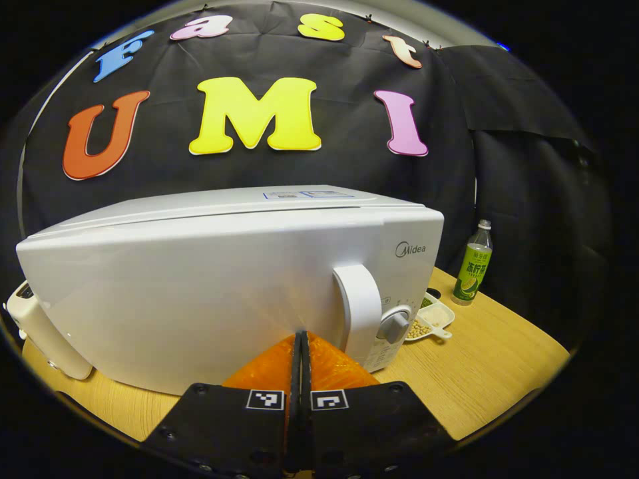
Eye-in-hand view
What's the as-the-crow-flies distance from the white microwave seen at (199, 279) to the vertical handle seen at (359, 313)? Use metres. Round it.
0.09 m.

What's the as-the-crow-flies distance from the spot at pixel (313, 154) to the spot at pixel (460, 279)? Use metres. Round it.
0.48 m.

What's the as-the-crow-flies distance from the spot at pixel (408, 112) to the spot at pixel (382, 147)? Use metres. Round it.
0.21 m.

